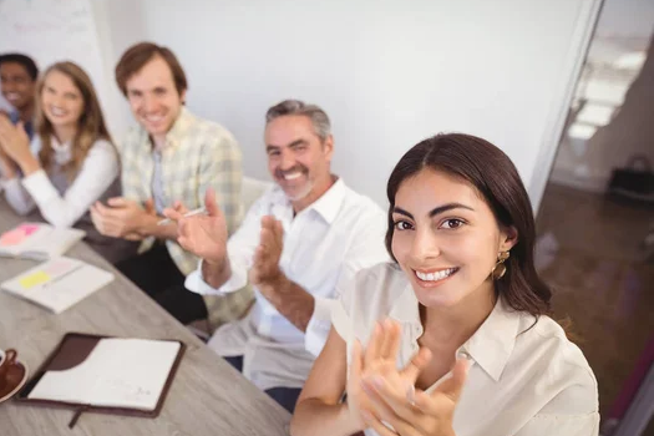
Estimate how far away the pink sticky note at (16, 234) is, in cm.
157.6
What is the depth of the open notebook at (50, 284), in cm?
127.9
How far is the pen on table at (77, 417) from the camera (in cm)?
83.6
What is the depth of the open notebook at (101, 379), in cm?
93.3
